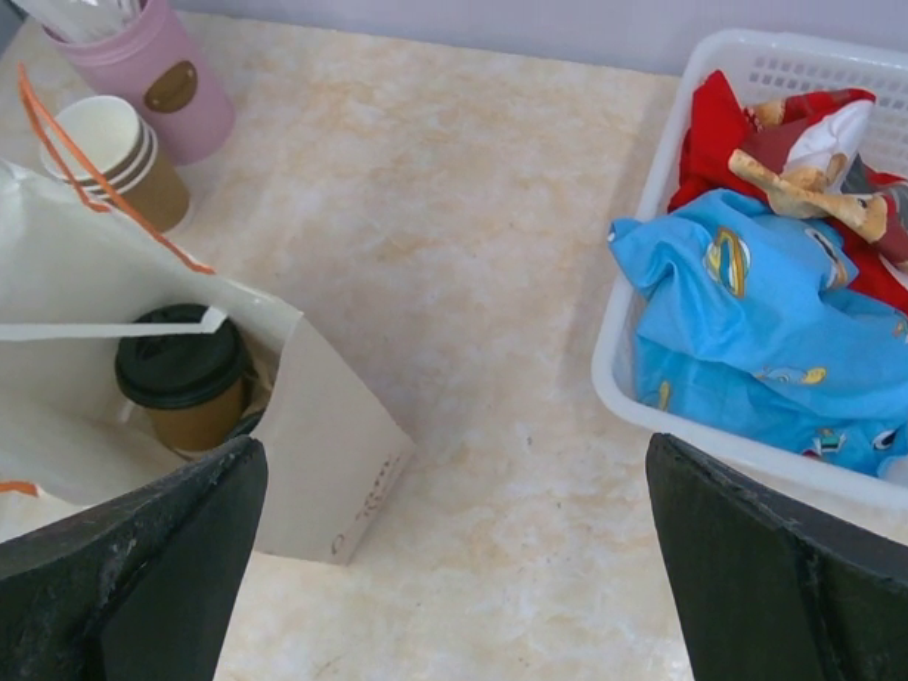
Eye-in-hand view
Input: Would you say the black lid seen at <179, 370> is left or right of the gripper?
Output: left
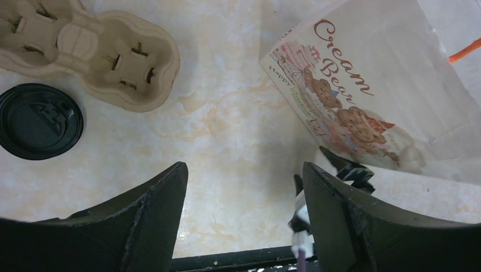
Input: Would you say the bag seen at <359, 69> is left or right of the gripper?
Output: right
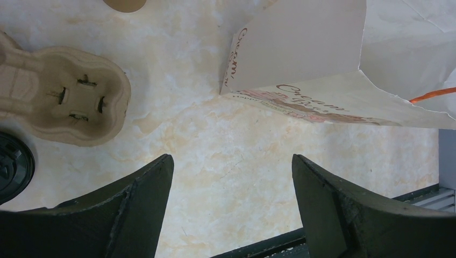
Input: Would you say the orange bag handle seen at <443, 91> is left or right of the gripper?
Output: right
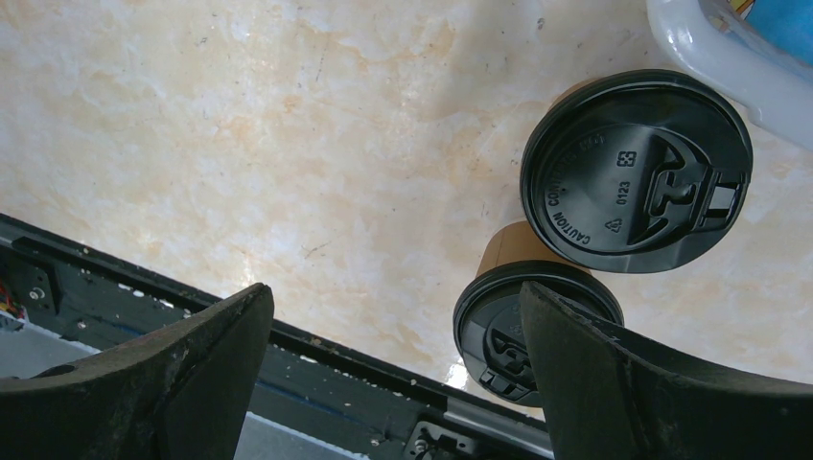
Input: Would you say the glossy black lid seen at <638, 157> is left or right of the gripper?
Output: right
